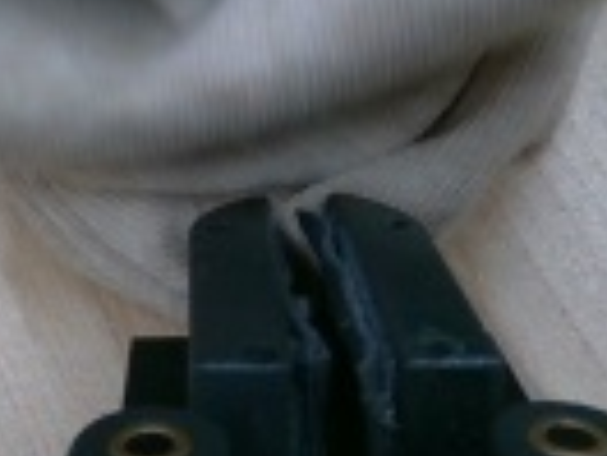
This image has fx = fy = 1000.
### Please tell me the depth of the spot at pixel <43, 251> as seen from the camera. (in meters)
0.119 meters

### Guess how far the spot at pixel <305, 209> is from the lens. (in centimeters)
8.8 centimeters

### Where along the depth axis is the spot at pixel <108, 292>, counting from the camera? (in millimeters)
116 millimeters

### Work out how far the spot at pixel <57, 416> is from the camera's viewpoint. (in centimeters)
11.1 centimeters

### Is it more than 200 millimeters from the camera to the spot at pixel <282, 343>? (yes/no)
No

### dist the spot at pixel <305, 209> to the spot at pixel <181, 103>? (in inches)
0.6 inches

